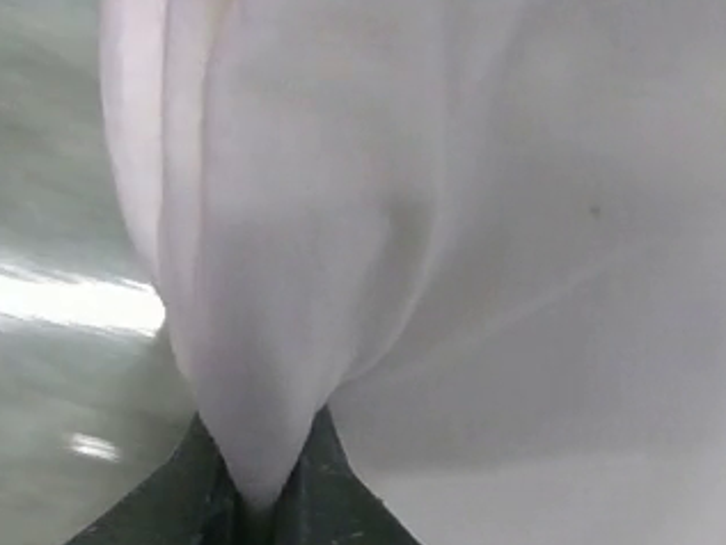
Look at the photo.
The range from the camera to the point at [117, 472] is 209mm.
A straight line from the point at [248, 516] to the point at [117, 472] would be 129mm long.
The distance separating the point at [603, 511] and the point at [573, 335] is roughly 44mm.
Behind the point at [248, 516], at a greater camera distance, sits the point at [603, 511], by 109mm.
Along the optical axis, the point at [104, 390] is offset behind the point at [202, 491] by 105mm.
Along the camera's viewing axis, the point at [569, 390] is 190mm out.
